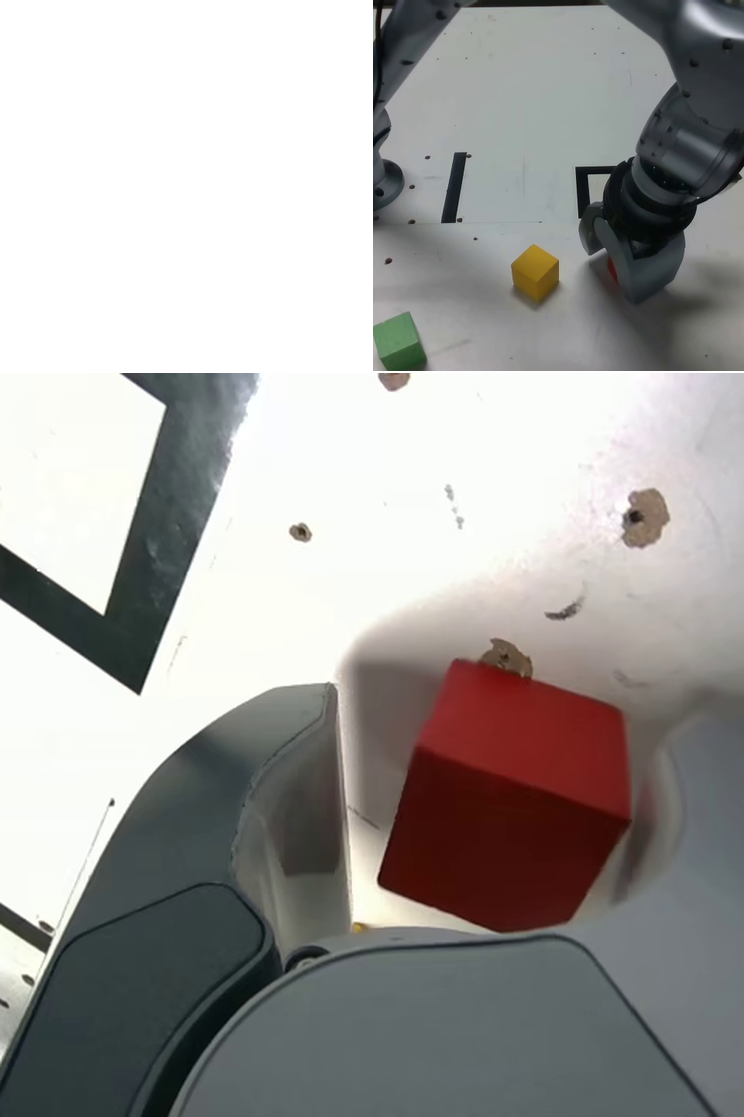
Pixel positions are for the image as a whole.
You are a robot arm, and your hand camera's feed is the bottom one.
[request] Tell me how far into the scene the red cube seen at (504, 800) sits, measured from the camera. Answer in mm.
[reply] Its depth is about 109 millimeters.
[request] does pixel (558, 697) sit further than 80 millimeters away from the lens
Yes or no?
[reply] yes
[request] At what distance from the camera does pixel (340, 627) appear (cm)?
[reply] 15 centimeters from the camera.
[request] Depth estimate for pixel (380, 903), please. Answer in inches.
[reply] About 8 inches from the camera.
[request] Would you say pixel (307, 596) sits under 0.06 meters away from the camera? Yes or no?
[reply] no
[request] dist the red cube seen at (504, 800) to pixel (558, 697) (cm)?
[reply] About 4 centimeters, straight-line.
